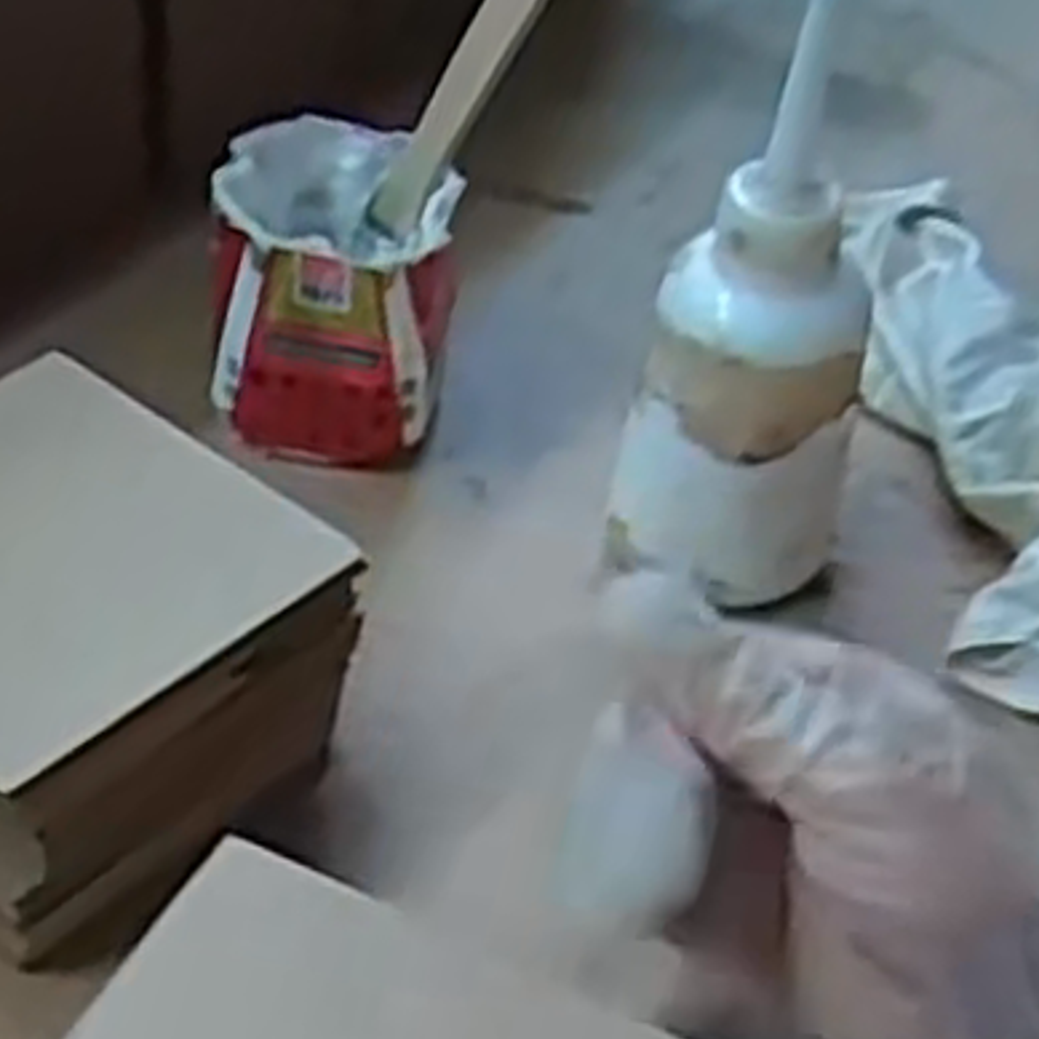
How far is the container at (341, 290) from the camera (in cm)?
58.8
